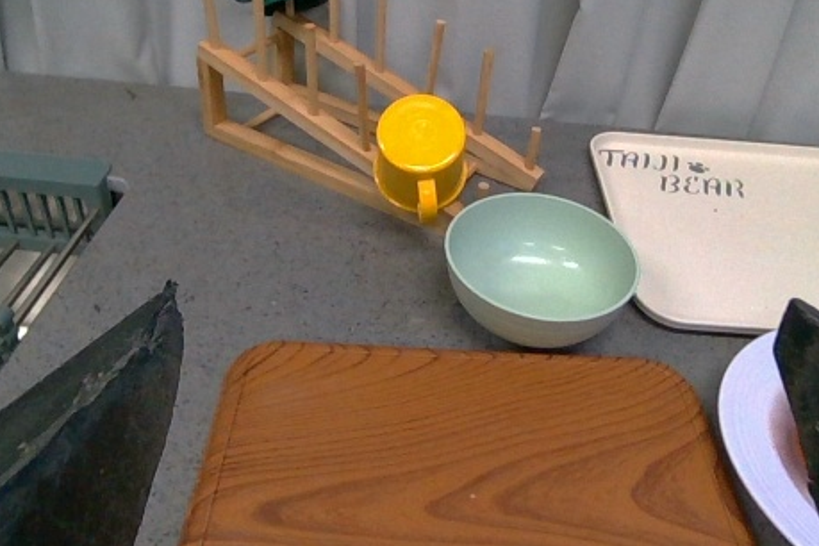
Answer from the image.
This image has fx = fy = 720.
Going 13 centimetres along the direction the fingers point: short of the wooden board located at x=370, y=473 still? Yes
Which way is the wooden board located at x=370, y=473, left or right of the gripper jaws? Left
